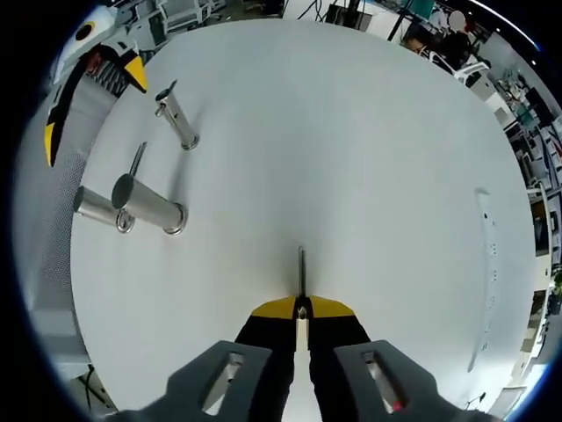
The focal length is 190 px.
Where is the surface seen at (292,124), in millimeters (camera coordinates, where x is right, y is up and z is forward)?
(1, 82, 155)

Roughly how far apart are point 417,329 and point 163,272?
224 mm

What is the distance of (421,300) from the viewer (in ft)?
0.410

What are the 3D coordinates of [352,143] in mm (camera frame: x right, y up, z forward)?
(56, 65, 156)

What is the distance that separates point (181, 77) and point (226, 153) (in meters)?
0.170

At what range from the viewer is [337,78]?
0.183 metres

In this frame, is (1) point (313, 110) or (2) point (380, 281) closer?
(2) point (380, 281)

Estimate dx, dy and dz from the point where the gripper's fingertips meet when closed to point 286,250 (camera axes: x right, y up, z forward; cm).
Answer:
(-0.7, 3.7, 0.2)

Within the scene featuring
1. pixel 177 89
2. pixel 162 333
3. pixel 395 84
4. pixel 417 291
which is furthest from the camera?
pixel 395 84

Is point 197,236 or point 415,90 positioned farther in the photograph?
point 415,90

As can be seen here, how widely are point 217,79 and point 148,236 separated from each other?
18.9 centimetres

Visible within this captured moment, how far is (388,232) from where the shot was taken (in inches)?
5.41

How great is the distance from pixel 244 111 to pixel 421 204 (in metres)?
0.193

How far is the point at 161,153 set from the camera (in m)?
0.138

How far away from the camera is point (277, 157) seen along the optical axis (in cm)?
14.5

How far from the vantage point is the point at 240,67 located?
0.578ft

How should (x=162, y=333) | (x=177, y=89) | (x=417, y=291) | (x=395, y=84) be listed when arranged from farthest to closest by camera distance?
(x=395, y=84)
(x=177, y=89)
(x=417, y=291)
(x=162, y=333)

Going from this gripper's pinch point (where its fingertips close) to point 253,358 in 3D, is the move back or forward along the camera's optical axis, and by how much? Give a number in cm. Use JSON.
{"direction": "back", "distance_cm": 7.5}

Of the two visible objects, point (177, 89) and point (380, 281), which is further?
point (177, 89)

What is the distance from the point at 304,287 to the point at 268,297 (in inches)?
1.02

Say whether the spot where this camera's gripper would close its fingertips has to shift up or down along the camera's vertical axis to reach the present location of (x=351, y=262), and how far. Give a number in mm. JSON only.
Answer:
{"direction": "up", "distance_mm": 27}

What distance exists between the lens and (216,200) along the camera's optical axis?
0.132 meters

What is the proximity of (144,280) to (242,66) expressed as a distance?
0.855 feet

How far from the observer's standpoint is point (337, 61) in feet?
0.647

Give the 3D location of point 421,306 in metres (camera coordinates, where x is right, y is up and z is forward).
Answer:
(0.119, -0.084, 0.124)

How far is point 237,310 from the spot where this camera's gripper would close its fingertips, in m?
0.044

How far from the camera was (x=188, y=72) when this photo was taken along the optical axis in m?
0.172
